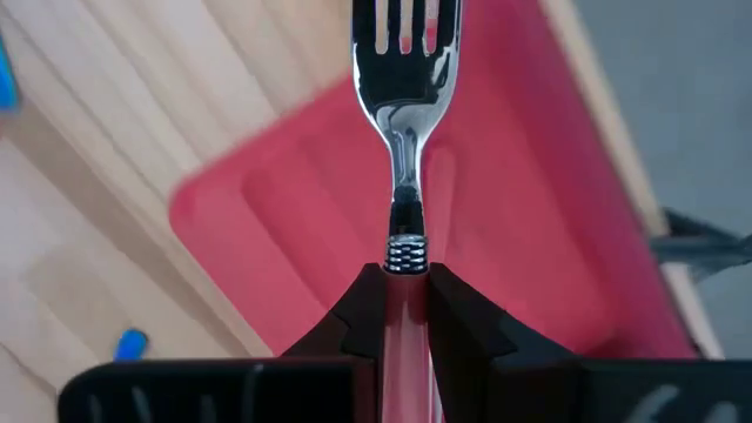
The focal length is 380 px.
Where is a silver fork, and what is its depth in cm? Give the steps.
Location: (405, 81)
Edge pixels: (406, 53), (406, 273)
Span in pixels = 273 − 53 = 220 px
Real span ≈ 5.6 cm
Depth = focal length × real span ÷ span in pixels = 380 × 5.6 ÷ 220 = 9.7 cm
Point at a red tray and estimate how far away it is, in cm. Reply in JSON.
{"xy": [277, 215], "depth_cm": 24.2}
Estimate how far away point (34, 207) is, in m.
0.238
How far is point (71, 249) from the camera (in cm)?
24.6
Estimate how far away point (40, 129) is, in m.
0.225
